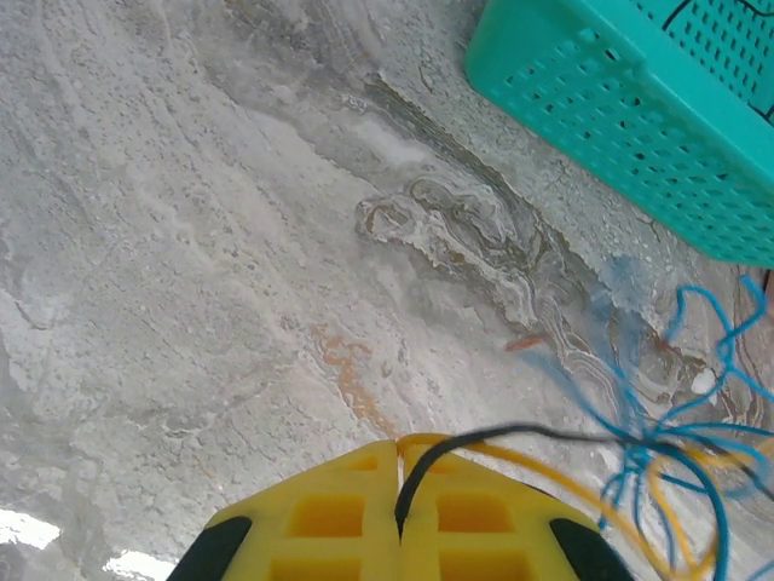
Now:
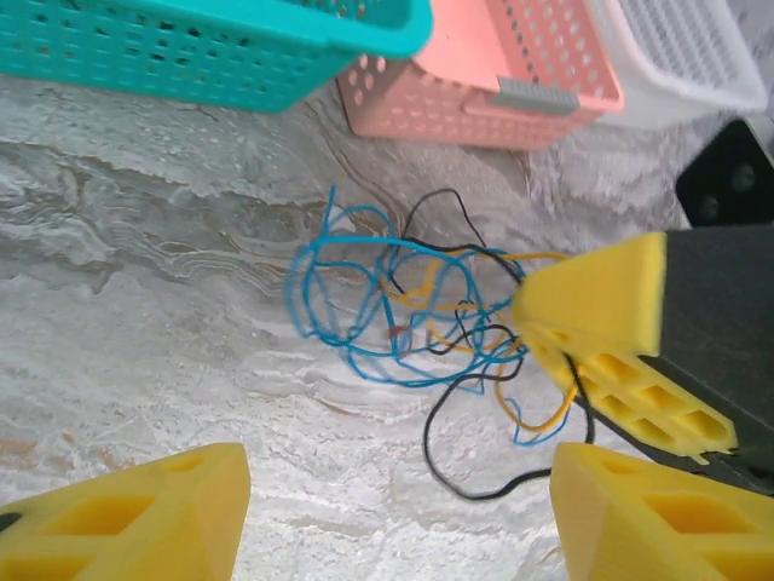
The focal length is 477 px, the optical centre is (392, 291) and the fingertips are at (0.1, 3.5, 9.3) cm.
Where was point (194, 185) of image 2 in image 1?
[615, 293]
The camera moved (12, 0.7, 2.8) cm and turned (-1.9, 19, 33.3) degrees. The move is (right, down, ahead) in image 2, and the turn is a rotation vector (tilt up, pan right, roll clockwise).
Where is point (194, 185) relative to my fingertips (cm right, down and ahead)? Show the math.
In image 1: (615, 293)
Lens distortion: small
With the camera's turn undone = (615, 293) rotated by (1.9, -19, -33.3) degrees = (415, 208)
Shift in x = 415 - 194 = 221 px
Pixels from centre = 415 - 392 = 23 px
Depth = (focal length * move right - pixels from centre * move ahead) / shift = (477 * 12 - 23 * 2.8) / 221 = (5724 - 64.4) / 221 = 5659.6 / 221 = 25.6 cm
Right of the camera ≈ -10.8 cm
Down from the camera ≈ -5.7 cm
Offset = (right, down, depth) - fingertips = (-10.8, -5.7, 25.6) - (0.1, 3.5, 9.3) = (-10.9, -9.2, 16.3) cm
Between the fingers? no
